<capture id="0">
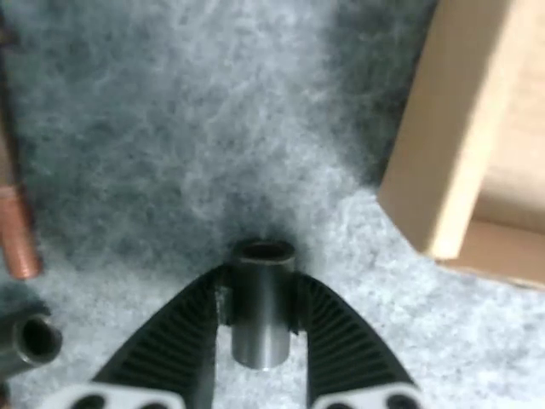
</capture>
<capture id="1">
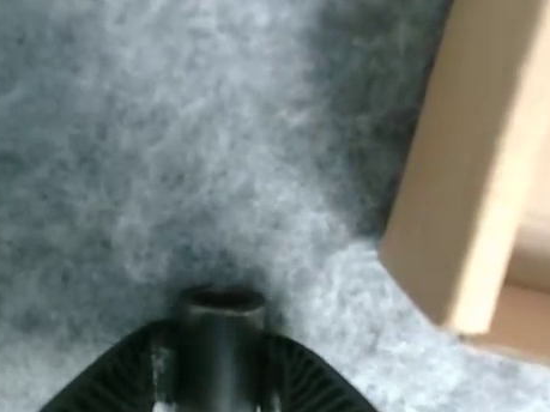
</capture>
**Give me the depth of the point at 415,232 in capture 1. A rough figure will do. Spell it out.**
ten centimetres

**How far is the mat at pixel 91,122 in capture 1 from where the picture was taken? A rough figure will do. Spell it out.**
eleven centimetres

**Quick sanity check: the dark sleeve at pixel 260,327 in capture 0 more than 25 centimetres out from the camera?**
no

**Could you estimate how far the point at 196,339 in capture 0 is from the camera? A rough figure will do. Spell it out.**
nine centimetres

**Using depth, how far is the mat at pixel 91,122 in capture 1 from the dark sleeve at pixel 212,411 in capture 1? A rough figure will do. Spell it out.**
six centimetres

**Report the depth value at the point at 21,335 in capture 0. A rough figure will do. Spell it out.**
eleven centimetres

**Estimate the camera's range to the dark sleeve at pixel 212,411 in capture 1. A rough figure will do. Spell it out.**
ten centimetres

